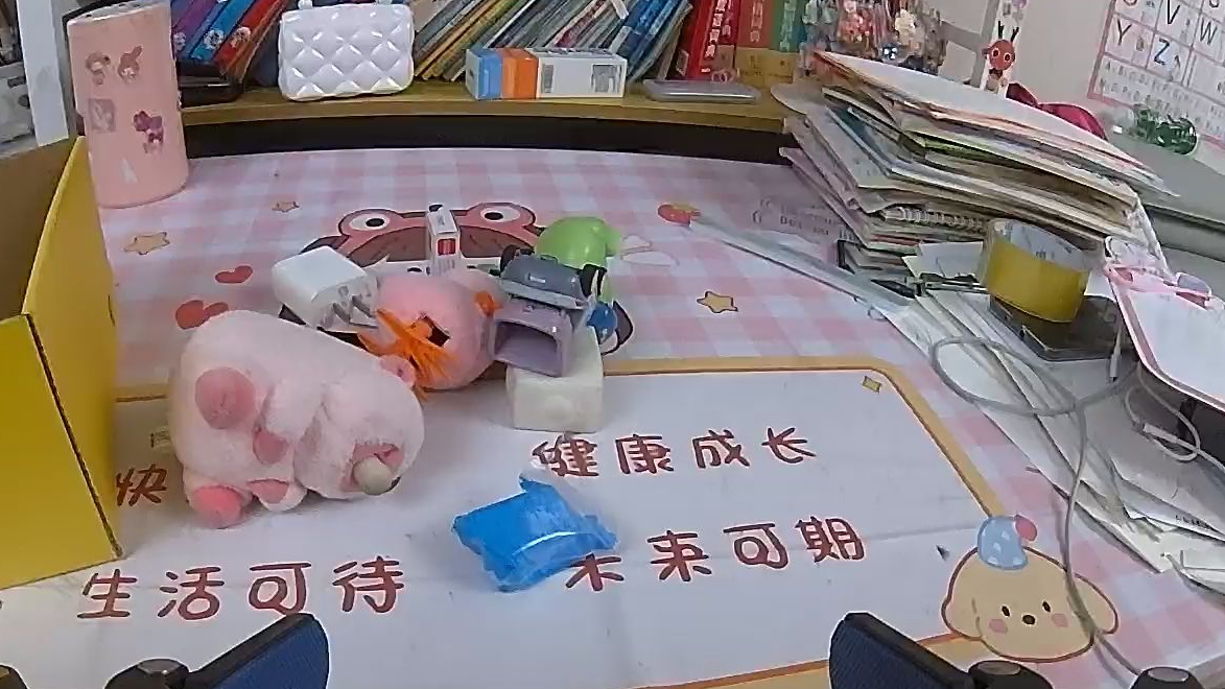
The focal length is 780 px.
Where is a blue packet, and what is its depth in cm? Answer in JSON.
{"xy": [529, 537], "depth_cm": 29.2}
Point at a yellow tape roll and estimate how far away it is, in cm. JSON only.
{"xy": [1038, 270], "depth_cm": 48.0}
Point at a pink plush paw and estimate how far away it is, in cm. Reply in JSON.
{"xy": [272, 446], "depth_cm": 28.1}
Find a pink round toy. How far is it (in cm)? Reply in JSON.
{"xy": [436, 328], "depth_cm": 36.1}
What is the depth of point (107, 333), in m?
0.369
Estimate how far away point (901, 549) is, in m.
0.333
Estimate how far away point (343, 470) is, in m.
0.301
